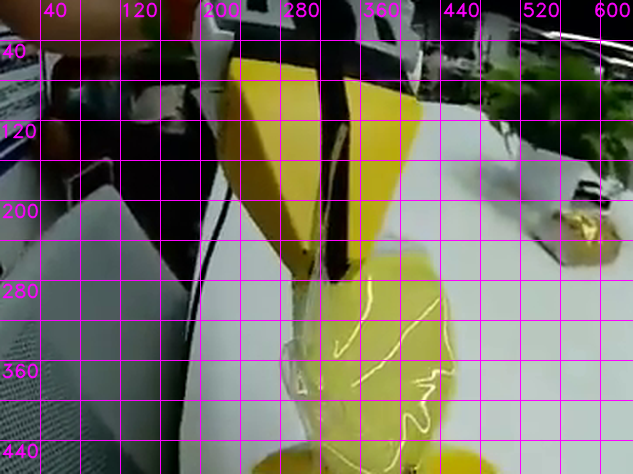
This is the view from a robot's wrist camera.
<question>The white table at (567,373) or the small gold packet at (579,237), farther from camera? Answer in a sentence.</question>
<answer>Ranking the white table at (567,373) and the small gold packet at (579,237) by depth, the farther comes out as the small gold packet.</answer>
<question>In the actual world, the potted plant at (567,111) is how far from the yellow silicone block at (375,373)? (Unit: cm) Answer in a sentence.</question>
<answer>The vector from the potted plant at (567,111) to the yellow silicone block at (375,373) has a length of 68.4 cm.</answer>
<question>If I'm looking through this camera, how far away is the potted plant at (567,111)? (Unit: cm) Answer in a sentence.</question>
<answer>The potted plant at (567,111) is at a depth of 53.2 cm.</answer>
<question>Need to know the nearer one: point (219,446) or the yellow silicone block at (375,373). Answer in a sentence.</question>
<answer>Between point (219,446) and the yellow silicone block at (375,373), the lens is nearest to the yellow silicone block at (375,373).</answer>
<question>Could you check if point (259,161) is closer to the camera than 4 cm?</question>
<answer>No.</answer>
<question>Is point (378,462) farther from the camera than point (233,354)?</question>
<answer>No.</answer>
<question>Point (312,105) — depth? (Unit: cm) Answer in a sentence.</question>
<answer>The distance between the lens and point (312,105) is 7.5 cm.</answer>
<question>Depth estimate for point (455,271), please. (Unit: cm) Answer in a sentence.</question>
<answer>Measured from the camera, point (455,271) is 46.8 cm away.</answer>
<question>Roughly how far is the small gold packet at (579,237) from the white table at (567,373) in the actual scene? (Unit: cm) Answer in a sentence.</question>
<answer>The straight-line distance between the small gold packet at (579,237) and the white table at (567,373) is 25.9 cm.</answer>
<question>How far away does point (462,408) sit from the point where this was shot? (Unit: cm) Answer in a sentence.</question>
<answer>Seen from the camera, point (462,408) lies at a depth of 28.3 cm.</answer>
